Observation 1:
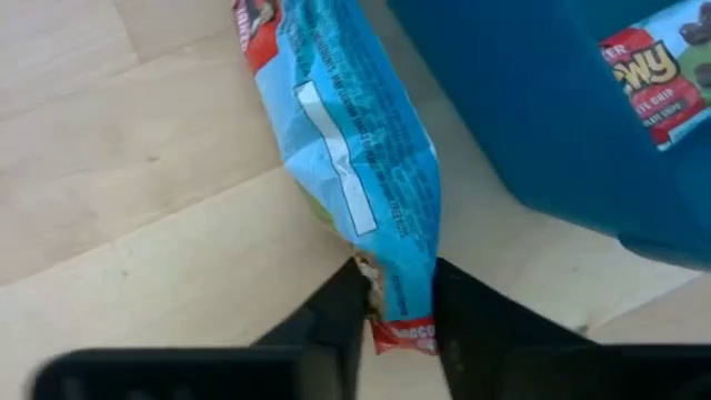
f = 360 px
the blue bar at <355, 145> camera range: 9.0 centimeters
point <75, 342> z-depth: 11.6 centimeters
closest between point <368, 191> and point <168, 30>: point <368, 191>
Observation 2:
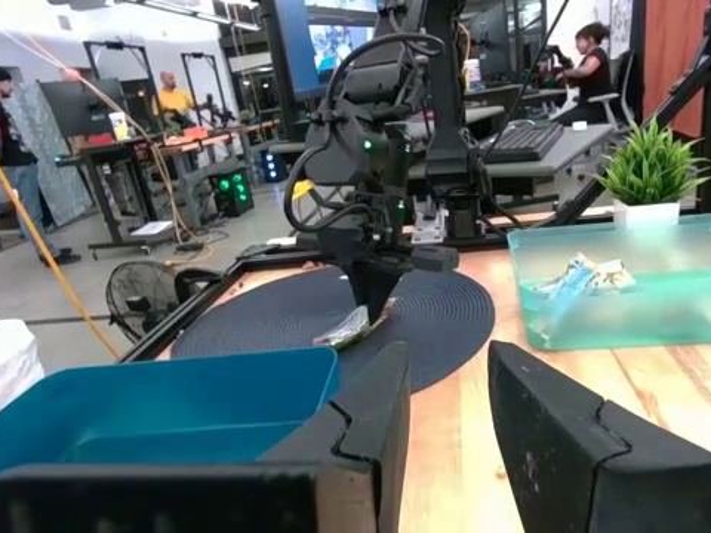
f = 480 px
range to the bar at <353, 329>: 52.2 centimeters
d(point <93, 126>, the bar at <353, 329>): 402.2 centimeters
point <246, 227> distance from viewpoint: 415.0 centimeters
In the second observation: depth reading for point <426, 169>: 70.2 centimeters
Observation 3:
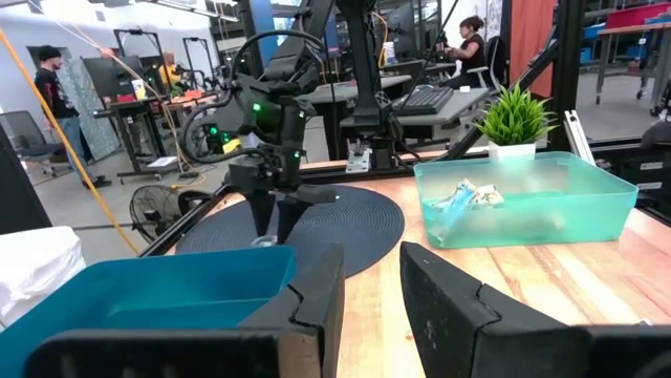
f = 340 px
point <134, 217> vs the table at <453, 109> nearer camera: the table at <453, 109>
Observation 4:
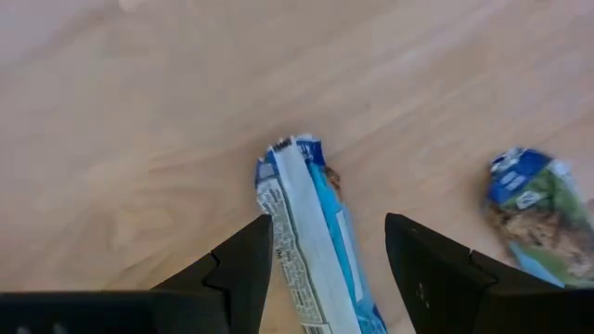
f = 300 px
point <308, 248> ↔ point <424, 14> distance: 12.7 centimeters
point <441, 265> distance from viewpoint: 7.1 centimeters
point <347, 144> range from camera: 15.3 centimeters
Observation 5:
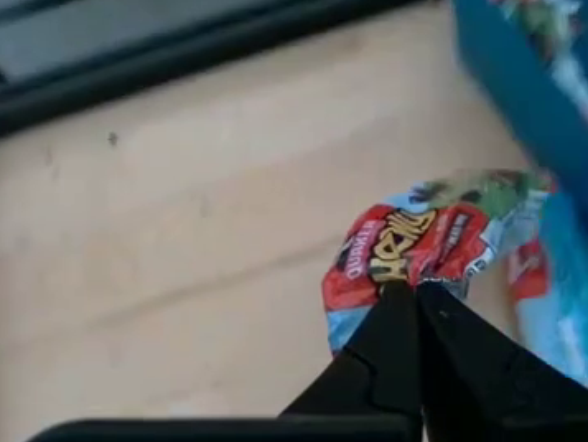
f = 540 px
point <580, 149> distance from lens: 19.0 centimeters
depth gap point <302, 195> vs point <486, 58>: 3.7 centimeters
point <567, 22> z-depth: 22.9 centimeters
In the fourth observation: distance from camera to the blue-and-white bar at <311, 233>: 14.0 centimeters
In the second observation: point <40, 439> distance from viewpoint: 42.1 centimeters
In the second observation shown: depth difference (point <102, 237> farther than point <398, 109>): 384.4 centimeters
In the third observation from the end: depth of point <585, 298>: 34.1 centimeters
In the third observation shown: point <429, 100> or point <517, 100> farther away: point <429, 100>
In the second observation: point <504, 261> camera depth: 67.1 centimeters
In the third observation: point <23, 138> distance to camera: 396.9 centimeters
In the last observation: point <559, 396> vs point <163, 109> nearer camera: point <559, 396>
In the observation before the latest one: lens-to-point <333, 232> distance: 13.7 centimeters
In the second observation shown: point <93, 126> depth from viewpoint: 383.7 centimeters
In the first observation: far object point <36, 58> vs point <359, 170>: point <36, 58>
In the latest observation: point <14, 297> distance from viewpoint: 28.7 centimeters
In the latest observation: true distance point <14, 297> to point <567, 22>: 30.1 centimeters
